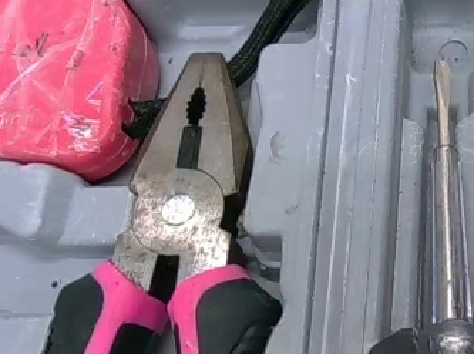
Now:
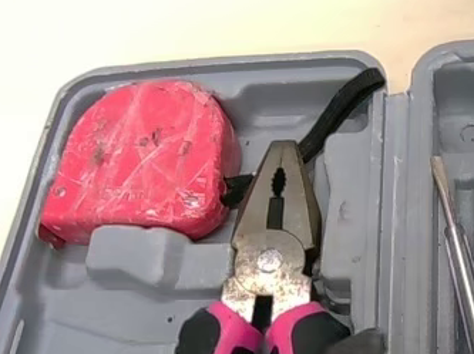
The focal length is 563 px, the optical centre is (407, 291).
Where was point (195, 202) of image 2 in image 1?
[87, 131]
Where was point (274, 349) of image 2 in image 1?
[175, 326]
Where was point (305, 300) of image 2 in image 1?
[220, 263]
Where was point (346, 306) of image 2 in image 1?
[277, 271]
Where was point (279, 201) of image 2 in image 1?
[196, 131]
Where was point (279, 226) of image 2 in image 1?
[193, 165]
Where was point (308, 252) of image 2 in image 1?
[228, 199]
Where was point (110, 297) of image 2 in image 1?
out of view
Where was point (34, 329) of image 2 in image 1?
out of view
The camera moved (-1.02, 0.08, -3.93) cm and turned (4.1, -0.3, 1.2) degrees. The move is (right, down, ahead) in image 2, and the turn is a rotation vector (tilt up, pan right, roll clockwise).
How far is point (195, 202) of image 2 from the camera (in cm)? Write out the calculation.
Same point in image 1: (87, 131)
Lens distortion: small
Without the rotation = (87, 131) rotated by (-4.1, 0.3, -1.2) degrees = (93, 181)
Parallax in x = 93 - 195 = -102 px
Pixels from centre = 93 - 407 = -314 px
Depth = (focal length × move right - pixels from centre × move ahead) / parallax = (563 × (-1.02) - (-314) × (-3.93)) / (-102) = (-574.26 - 1234.02) / (-102) = -1808.28 / (-102) = 17.7 cm
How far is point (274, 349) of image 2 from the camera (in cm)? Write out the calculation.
Same point in image 1: (175, 326)
Lens distortion: small
Without the rotation = (175, 326) rotated by (-4.1, 0.3, -1.2) degrees = (178, 371)
Parallax in x = 178 - 274 = -96 px
Pixels from centre = 178 - 407 = -229 px
Depth = (focal length × move right - pixels from centre × move ahead) / parallax = (563 × (-1.02) - (-229) × (-3.93)) / (-96) = (-574.26 - 899.97) / (-96) = -1474.23 / (-96) = 15.4 cm
